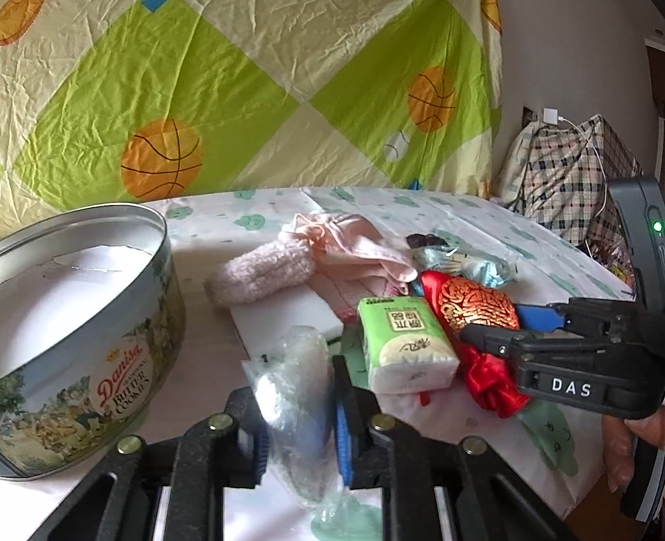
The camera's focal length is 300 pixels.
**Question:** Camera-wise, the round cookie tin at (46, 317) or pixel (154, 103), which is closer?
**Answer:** The closer one is the round cookie tin at (46, 317).

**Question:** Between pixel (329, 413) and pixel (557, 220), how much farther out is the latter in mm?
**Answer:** 582 mm behind.

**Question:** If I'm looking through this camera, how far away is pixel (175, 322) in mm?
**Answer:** Its depth is about 173 mm.

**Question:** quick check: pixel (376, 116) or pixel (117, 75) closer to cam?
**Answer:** Pixel (117, 75) sits closer.

